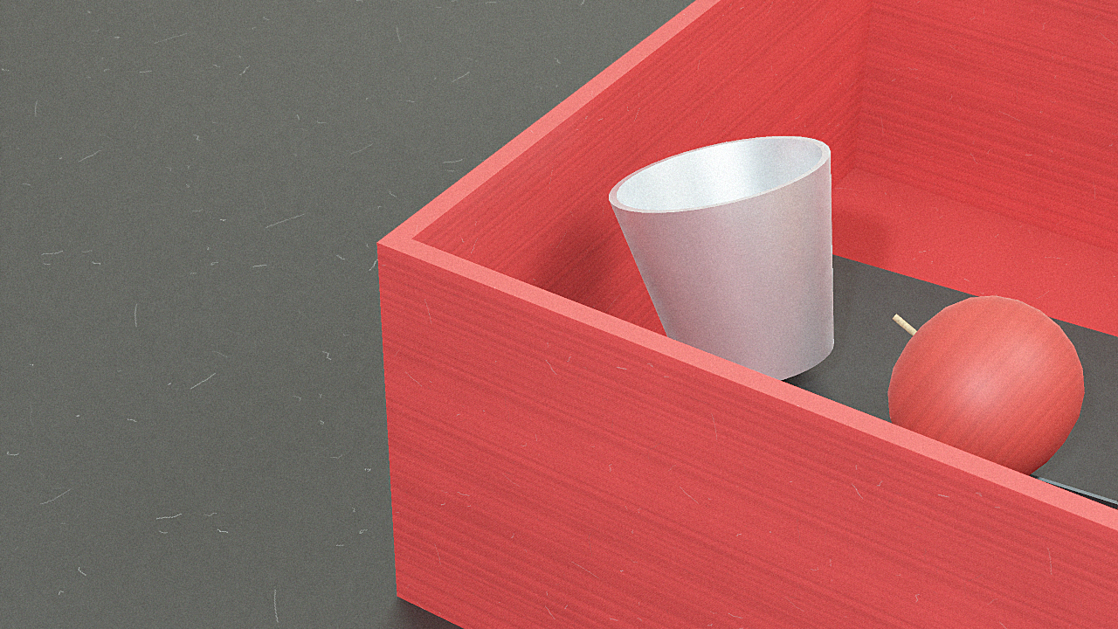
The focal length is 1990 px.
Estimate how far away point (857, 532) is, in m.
0.634
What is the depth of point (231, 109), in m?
1.106
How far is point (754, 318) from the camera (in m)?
0.735
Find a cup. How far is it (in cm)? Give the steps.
Position in the image: (739, 250)
Opposite edges: (635, 261), (832, 257)
Apparent size = sqrt((832 - 635)**2 + (261 - 257)**2) = 197 px
Actual size ~ 7.4 cm
Distance from the camera = focal length * actual size / apparent size = 1990 * 7.4 / 197 = 74.8 cm
